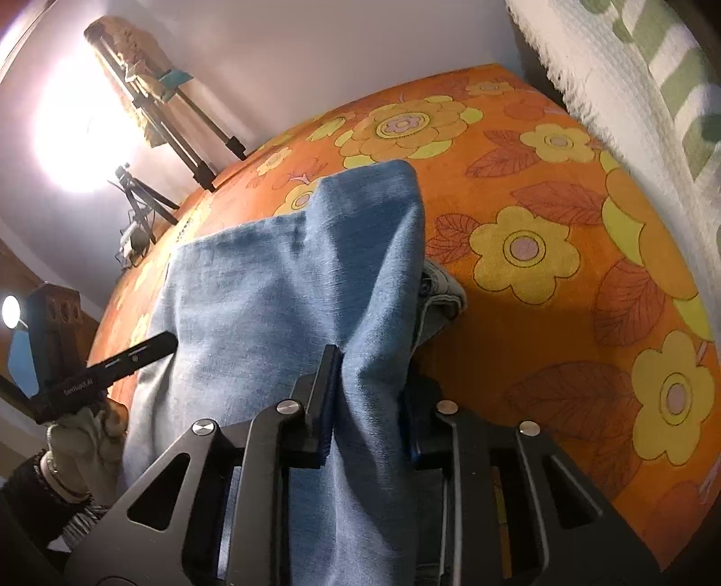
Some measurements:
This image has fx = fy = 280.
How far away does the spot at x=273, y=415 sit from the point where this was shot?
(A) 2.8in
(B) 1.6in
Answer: (A) 2.8in
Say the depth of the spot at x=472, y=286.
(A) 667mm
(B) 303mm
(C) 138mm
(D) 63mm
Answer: (C) 138mm
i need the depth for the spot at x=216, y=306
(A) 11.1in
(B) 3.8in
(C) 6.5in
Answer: (C) 6.5in
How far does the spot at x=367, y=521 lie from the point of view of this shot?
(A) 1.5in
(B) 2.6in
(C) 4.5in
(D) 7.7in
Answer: (B) 2.6in
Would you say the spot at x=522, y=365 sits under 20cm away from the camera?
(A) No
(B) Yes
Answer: (B) Yes
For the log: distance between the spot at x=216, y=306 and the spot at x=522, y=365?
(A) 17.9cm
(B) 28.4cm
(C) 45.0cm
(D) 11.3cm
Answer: (A) 17.9cm
